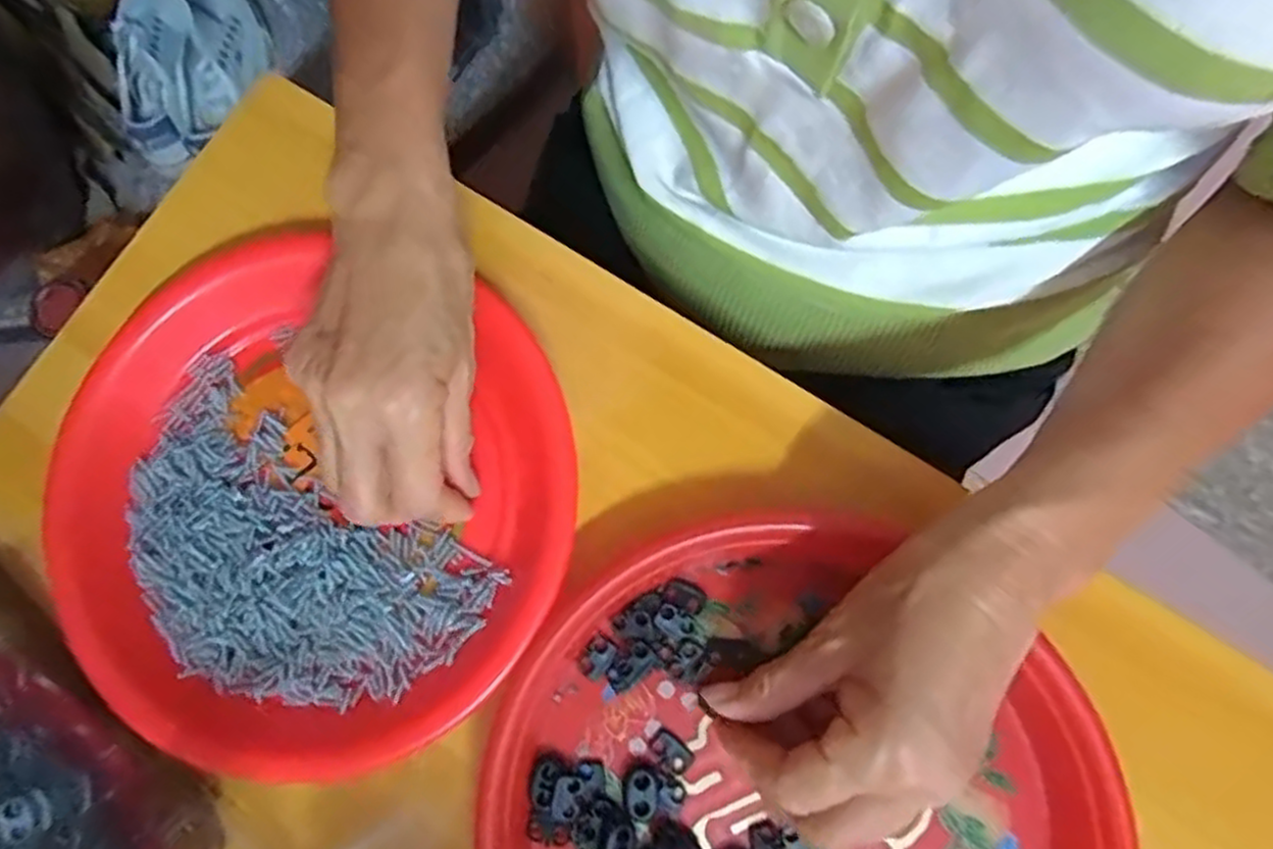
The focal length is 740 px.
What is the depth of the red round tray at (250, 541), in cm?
32.7
